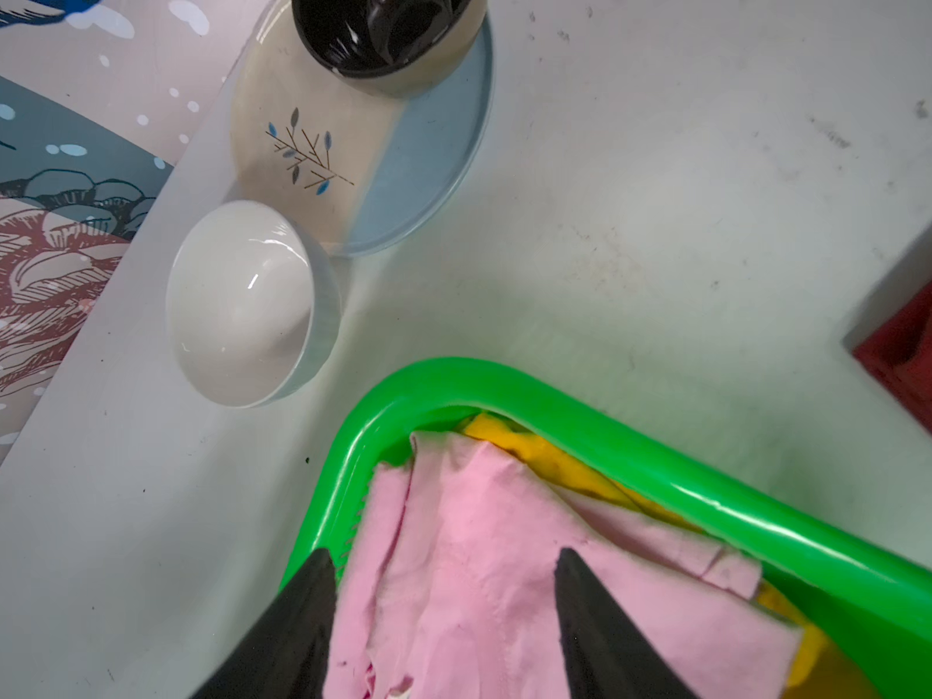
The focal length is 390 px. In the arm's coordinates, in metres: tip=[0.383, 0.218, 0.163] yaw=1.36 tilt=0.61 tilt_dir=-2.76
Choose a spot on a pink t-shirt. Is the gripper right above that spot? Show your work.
Pink t-shirt: pixel (486, 604)
Going straight down, the gripper lands at: (519, 464)
Error right in the image ~ -0.018 m
Error up in the image ~ -0.070 m
Image right, in the arm's axes = (cos(yaw), sin(yaw)) = (cos(1.36), sin(1.36)) = (0.209, 0.978)
Image up, in the arm's axes = (-sin(yaw), cos(yaw)) = (-0.978, 0.209)
Move = error right * image right + error up * image up = -0.018 * (0.209, 0.978) + (-0.070) * (-0.978, 0.209) = (0.065, -0.032) m
Target = tip + move = (0.383, 0.218) + (0.065, -0.032) = (0.448, 0.186) m
Distance to move = sqrt(0.065**2 + (-0.032)**2) = 0.072 m
Lined up (within 0.02 m)? 0.072 >= 0.02, so no
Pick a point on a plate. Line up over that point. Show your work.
Plate: pixel (413, 170)
Going straight down, the gripper lands at: (519, 464)
Error right in the image ~ -0.081 m
Error up in the image ~ 0.167 m
Image right, in the arm's axes = (cos(yaw), sin(yaw)) = (cos(1.36), sin(1.36)) = (0.209, 0.978)
Image up, in the arm's axes = (-sin(yaw), cos(yaw)) = (-0.978, 0.209)
Move = error right * image right + error up * image up = -0.081 * (0.209, 0.978) + 0.167 * (-0.978, 0.209) = (-0.180, -0.044) m
Target = tip + move = (0.383, 0.218) + (-0.180, -0.044) = (0.203, 0.174) m
Distance to move = sqrt((-0.180)**2 + (-0.044)**2) = 0.185 m
Already lined up (within 0.02 m)? 0.185 >= 0.02, so no
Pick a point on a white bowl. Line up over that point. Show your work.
White bowl: pixel (244, 304)
Going straight down, the gripper lands at: (519, 464)
Error right in the image ~ -0.210 m
Error up in the image ~ 0.085 m
Image right, in the arm's axes = (cos(yaw), sin(yaw)) = (cos(1.36), sin(1.36)) = (0.209, 0.978)
Image up, in the arm's axes = (-sin(yaw), cos(yaw)) = (-0.978, 0.209)
Move = error right * image right + error up * image up = -0.210 * (0.209, 0.978) + 0.085 * (-0.978, 0.209) = (-0.127, -0.188) m
Target = tip + move = (0.383, 0.218) + (-0.127, -0.188) = (0.256, 0.030) m
Distance to move = sqrt((-0.127)**2 + (-0.188)**2) = 0.227 m
Already lined up (within 0.02 m)? 0.227 >= 0.02, so no
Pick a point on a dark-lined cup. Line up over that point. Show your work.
Dark-lined cup: pixel (384, 36)
Going straight down, the gripper lands at: (519, 464)
Error right in the image ~ -0.088 m
Error up in the image ~ 0.237 m
Image right, in the arm's axes = (cos(yaw), sin(yaw)) = (cos(1.36), sin(1.36)) = (0.209, 0.978)
Image up, in the arm's axes = (-sin(yaw), cos(yaw)) = (-0.978, 0.209)
Move = error right * image right + error up * image up = -0.088 * (0.209, 0.978) + 0.237 * (-0.978, 0.209) = (-0.250, -0.037) m
Target = tip + move = (0.383, 0.218) + (-0.250, -0.037) = (0.133, 0.181) m
Distance to move = sqrt((-0.250)**2 + (-0.037)**2) = 0.253 m
Already lined up (within 0.02 m)? 0.253 >= 0.02, so no
